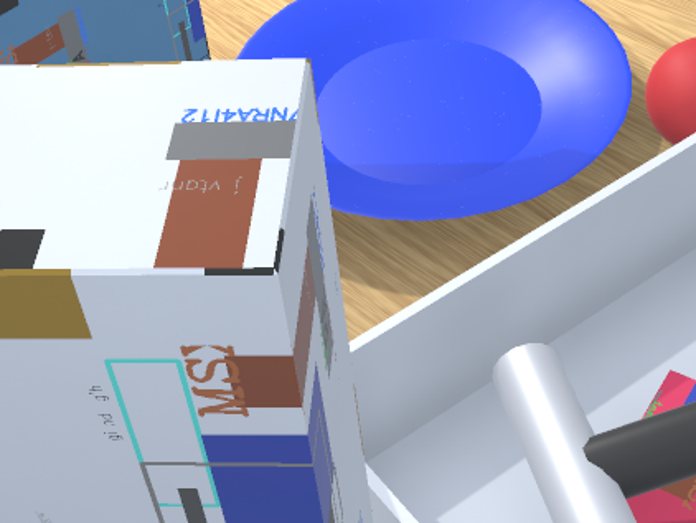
Prompt: Check: the spot at pixel <335, 182> nearer than 100 cm to camera?
A: Yes
B: No
Response: A

Prompt: Please report the distance between the lens and the plate near <451, 86>.
A: 103 cm
B: 152 cm
C: 70 cm
D: 224 cm
Response: C

Prompt: Please verify whether the lens is less than 49 cm from the spot at pixel <342, 177>.
A: Yes
B: No
Response: B

Prompt: Please tell me the depth of the spot at pixel <431, 469> as seen from the camera.
A: 54 cm
B: 12 cm
C: 26 cm
Response: A

Prompt: Which of these is closer to the viewer: the spot at pixel <530, 249> or the spot at pixel <683, 94>?
A: the spot at pixel <683, 94>
B: the spot at pixel <530, 249>
Response: B

Prompt: the depth at the spot at pixel <594, 291>?
A: 57 cm
B: 37 cm
Response: A

Prompt: How far is the spot at pixel <554, 297> from me, looking through this camera?
A: 55 cm
B: 33 cm
Response: A

Prompt: How far is the plate near <451, 86> to the spot at pixel <683, 94>?
A: 28 cm
B: 20 cm
C: 9 cm
D: 14 cm
Response: D

